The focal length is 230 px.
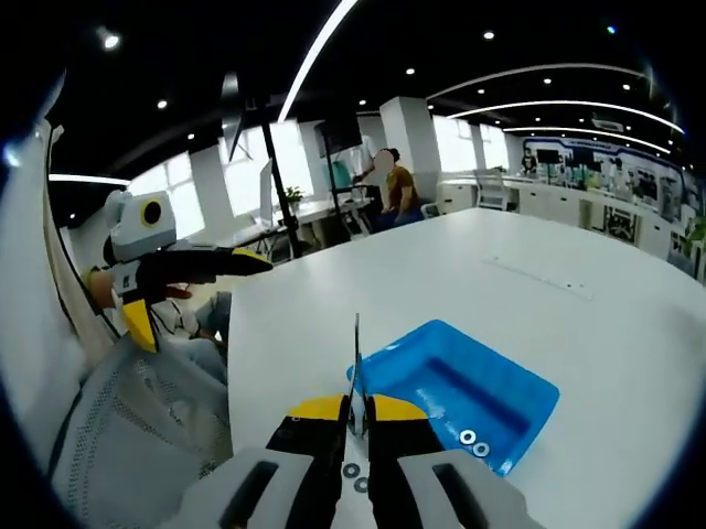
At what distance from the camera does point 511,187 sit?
6.884 feet

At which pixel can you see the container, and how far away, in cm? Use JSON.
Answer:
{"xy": [470, 380], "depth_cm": 21.2}

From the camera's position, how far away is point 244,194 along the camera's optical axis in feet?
12.22

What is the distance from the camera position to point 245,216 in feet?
12.64

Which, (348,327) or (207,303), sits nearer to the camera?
(348,327)

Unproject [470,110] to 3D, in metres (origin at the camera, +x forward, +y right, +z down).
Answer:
(3.720, 2.577, -3.855)

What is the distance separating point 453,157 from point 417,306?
17.895 feet

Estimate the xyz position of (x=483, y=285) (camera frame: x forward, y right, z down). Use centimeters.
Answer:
(39.1, 23.9, 0.9)

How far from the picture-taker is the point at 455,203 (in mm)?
2982

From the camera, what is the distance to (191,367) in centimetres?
24.0

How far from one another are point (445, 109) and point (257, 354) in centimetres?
564.6

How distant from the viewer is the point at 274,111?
3.19 metres

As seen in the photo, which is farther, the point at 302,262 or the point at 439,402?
the point at 302,262

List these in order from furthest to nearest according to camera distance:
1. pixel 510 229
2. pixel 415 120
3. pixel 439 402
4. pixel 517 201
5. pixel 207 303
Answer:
pixel 415 120
pixel 517 201
pixel 207 303
pixel 510 229
pixel 439 402

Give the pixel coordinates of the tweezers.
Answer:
(355, 357)

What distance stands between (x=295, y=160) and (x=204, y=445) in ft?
15.06

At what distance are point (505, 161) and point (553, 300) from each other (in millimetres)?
7187

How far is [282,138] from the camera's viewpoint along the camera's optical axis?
365.4 cm

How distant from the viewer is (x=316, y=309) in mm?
437
